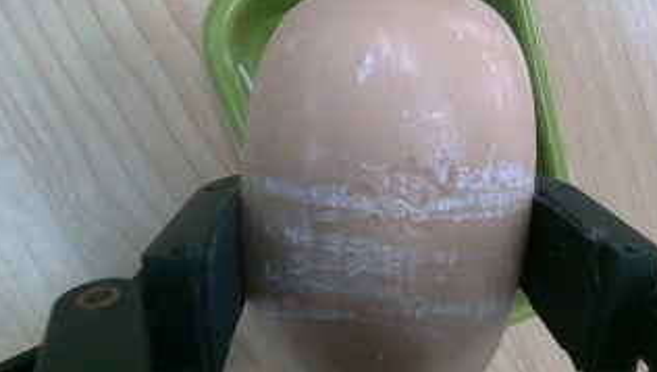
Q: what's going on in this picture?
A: a black gripper is holding a smooth, rounded peach-tan object with whitish scuffs, above a green dish on a light wood surface.
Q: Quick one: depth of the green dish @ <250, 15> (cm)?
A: about 12.3 cm
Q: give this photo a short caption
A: gripper holding a scuffed peach-colored object
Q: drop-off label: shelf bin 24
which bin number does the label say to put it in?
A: bin 24
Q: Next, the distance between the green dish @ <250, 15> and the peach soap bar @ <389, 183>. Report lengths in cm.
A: about 7.5 cm
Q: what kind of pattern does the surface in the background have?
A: light wood grain
